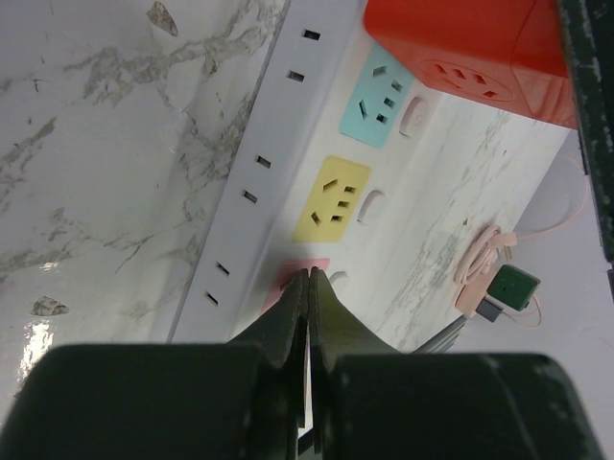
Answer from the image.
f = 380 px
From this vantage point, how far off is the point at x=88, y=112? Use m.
approx. 0.096 m
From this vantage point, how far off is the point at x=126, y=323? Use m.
approx. 0.138 m
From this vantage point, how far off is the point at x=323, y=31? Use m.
approx. 0.113 m
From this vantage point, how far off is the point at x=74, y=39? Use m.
approx. 0.086 m
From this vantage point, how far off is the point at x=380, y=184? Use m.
approx. 0.164 m
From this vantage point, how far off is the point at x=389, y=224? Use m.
approx. 0.269 m
